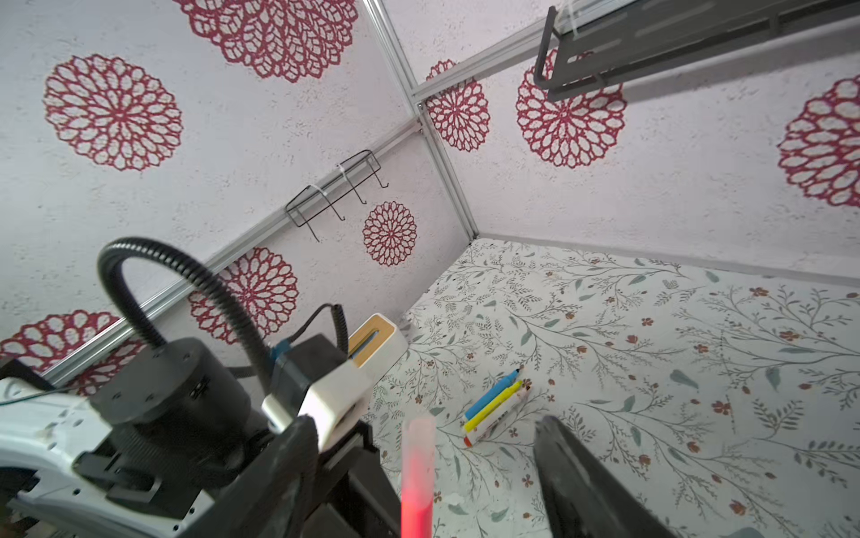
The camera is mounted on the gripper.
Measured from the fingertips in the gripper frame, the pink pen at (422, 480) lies 1 mm left, 52 mm down and 16 mm forward.
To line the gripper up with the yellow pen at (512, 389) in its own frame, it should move 144 mm right and 311 mm down.
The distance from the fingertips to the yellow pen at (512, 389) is 448 mm.
